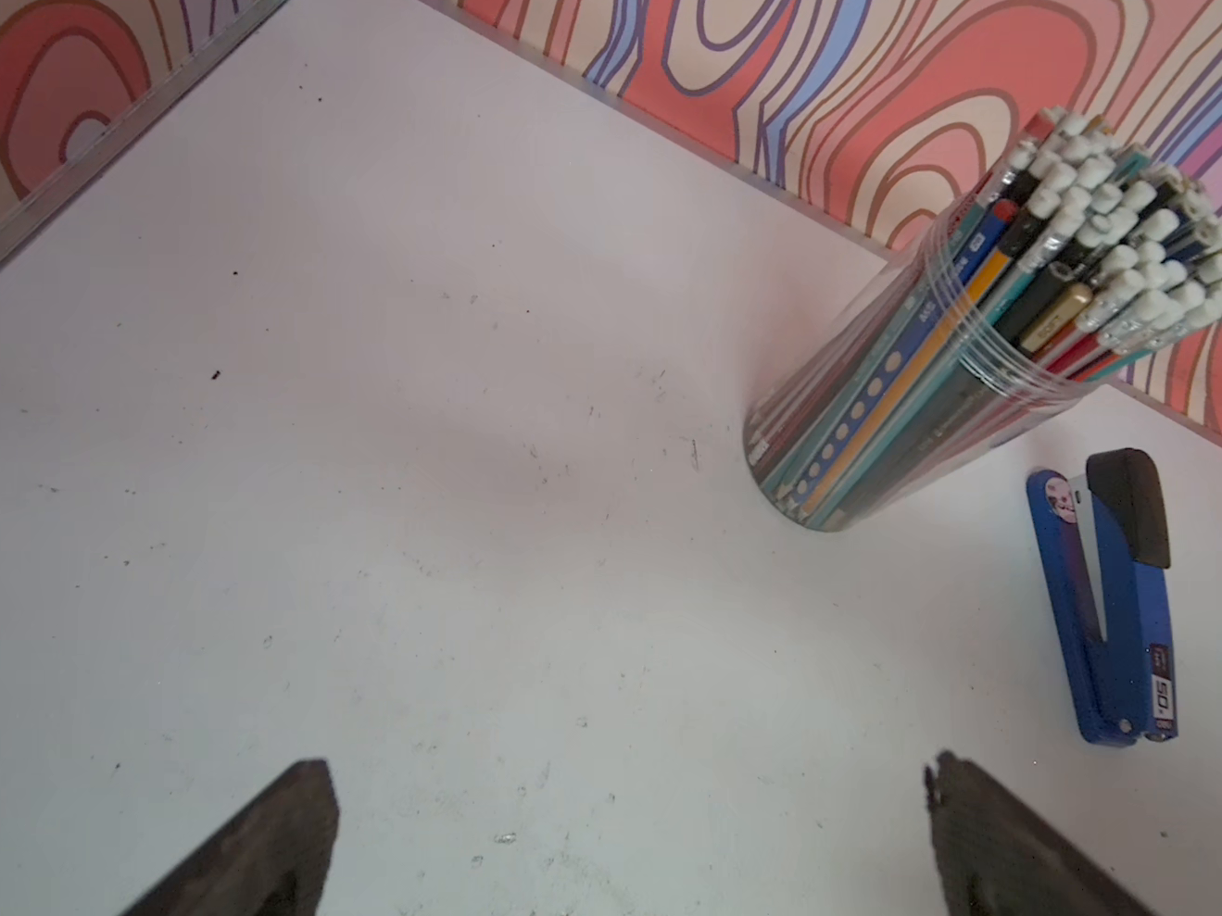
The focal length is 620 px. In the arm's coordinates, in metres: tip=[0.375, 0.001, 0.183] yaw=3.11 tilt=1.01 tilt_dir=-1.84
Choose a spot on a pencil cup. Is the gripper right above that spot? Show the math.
Pencil cup: pixel (916, 391)
Spot straight below the gripper: (474, 804)
Offset right in the image: about 0.138 m
Offset up in the image: about 0.129 m
Image right, in the arm's axes = (cos(yaw), sin(yaw)) = (cos(3.11), sin(3.11)) = (-1.000, 0.032)
Image up, in the arm's axes = (-sin(yaw), cos(yaw)) = (-0.032, -1.000)
Move = offset right * image right + offset up * image up = 0.138 * (-1.000, 0.032) + 0.129 * (-0.032, -1.000) = (-0.142, -0.125) m
Goal = tip + move = (0.375, 0.001) + (-0.142, -0.125) = (0.233, -0.124) m
Length of the move = sqrt((-0.142)^2 + (-0.125)^2) = 0.189 m
Lined up (within 0.02 m)? 0.189 >= 0.02, so no
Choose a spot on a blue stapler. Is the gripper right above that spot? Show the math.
Blue stapler: pixel (1096, 514)
Spot straight below the gripper: (474, 804)
Offset right in the image: about 0.330 m
Offset up in the image: about 0.134 m
Image right, in the arm's axes = (cos(yaw), sin(yaw)) = (cos(3.11), sin(3.11)) = (-1.000, 0.032)
Image up, in the arm's axes = (-sin(yaw), cos(yaw)) = (-0.032, -1.000)
Move = offset right * image right + offset up * image up = 0.330 * (-1.000, 0.032) + 0.134 * (-0.032, -1.000) = (-0.334, -0.123) m
Goal = tip + move = (0.375, 0.001) + (-0.334, -0.123) = (0.041, -0.122) m
Length of the move = sqrt((-0.334)^2 + (-0.123)^2) = 0.356 m
Lined up (within 0.02 m)? 0.356 >= 0.02, so no
